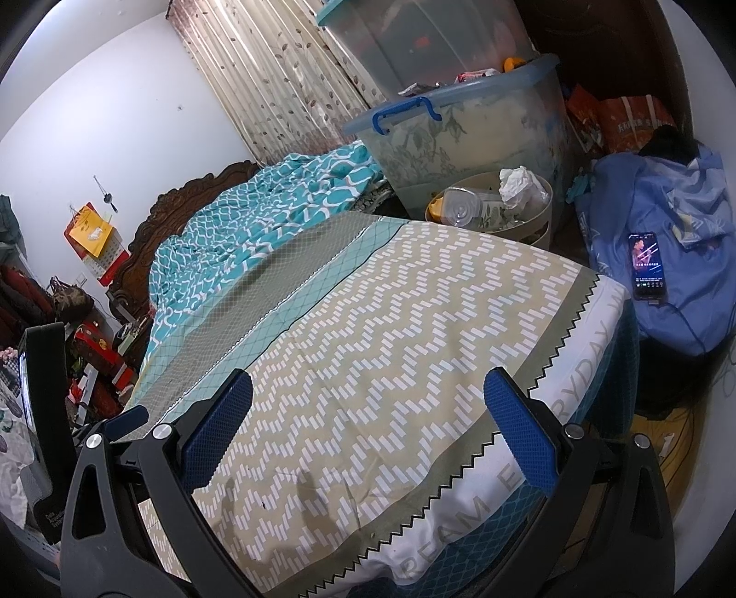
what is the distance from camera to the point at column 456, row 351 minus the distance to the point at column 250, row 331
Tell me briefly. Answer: Depth difference is -21.7 cm.
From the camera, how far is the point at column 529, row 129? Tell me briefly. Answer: Close to 36.8 cm.
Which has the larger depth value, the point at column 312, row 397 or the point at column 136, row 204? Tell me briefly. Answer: It's the point at column 136, row 204.
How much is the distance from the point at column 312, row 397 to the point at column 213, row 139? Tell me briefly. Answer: Best guess: 266.2 cm.
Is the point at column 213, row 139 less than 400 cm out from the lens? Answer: yep
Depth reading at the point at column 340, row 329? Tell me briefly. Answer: It's 32.3 cm away.
